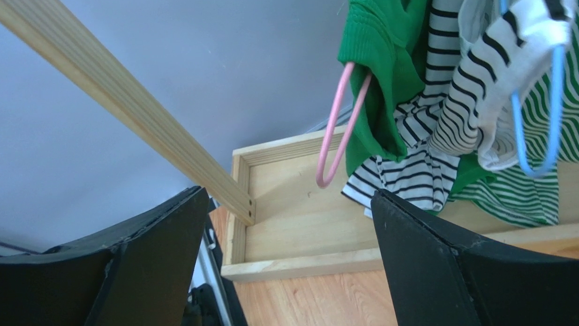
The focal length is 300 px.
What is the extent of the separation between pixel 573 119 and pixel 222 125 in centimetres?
48.7

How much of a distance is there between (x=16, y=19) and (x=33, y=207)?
431mm

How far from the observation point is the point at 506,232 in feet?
1.23

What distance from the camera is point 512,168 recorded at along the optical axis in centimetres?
43.9

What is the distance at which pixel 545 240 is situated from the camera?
0.36 meters

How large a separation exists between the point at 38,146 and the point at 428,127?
566mm

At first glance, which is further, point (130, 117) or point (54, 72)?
point (54, 72)

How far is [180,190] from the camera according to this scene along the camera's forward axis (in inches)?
25.24

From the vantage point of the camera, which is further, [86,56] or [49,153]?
[49,153]

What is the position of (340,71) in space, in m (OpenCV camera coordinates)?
(0.102, -0.183, 0.601)

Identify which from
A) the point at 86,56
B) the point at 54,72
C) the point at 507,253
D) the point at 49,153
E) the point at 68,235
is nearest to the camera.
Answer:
the point at 507,253

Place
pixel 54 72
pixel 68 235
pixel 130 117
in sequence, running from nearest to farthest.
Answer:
pixel 130 117 < pixel 54 72 < pixel 68 235

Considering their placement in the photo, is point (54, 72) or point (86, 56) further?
point (54, 72)

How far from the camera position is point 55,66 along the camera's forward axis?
244mm

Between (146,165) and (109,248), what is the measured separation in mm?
537

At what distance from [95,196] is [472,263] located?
2.098 ft

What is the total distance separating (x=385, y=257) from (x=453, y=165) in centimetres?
36.4

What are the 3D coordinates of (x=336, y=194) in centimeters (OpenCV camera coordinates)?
(8.1, 5.4, 52.5)

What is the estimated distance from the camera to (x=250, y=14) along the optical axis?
1.476 feet

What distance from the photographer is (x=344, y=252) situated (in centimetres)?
42.5

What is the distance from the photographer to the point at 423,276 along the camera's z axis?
0.09 m

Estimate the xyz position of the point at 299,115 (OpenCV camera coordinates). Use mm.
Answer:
(22, -100, 638)

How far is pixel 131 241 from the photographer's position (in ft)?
0.27
